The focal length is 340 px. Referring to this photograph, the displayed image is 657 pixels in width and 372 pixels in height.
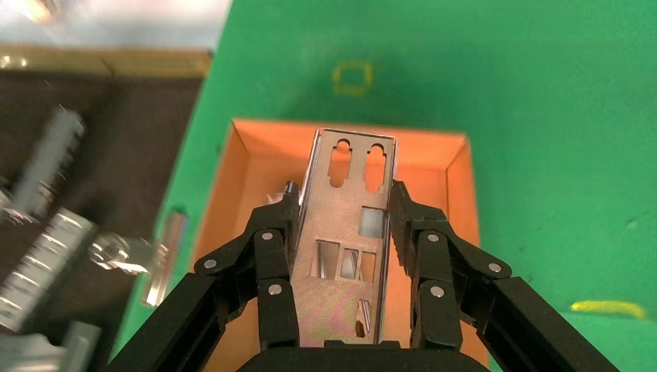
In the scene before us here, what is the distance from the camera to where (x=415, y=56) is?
0.335 m

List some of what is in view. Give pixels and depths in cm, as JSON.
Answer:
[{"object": "box", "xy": [256, 154], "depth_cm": 29.0}]

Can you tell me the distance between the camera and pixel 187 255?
0.270 m

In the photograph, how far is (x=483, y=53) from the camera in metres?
0.333

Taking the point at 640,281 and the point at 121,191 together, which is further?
the point at 121,191

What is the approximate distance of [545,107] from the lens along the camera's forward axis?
0.304m

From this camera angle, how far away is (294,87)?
0.329 m

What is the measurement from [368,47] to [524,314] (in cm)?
31.0

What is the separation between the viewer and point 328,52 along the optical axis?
343 mm

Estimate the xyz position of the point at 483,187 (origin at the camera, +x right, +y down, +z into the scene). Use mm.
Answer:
(127, -2, 278)

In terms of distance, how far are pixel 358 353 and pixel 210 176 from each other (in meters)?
0.255

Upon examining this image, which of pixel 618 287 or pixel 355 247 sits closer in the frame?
pixel 355 247

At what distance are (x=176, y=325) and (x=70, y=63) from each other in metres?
0.507

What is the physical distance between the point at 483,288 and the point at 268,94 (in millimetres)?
274

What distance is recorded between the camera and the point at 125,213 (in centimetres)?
35.5

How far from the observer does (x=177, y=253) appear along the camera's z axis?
27.1 cm

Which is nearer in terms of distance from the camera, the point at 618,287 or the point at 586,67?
the point at 618,287

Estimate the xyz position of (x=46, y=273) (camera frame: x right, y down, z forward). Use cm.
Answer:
(-27.5, 8.2, 32.6)
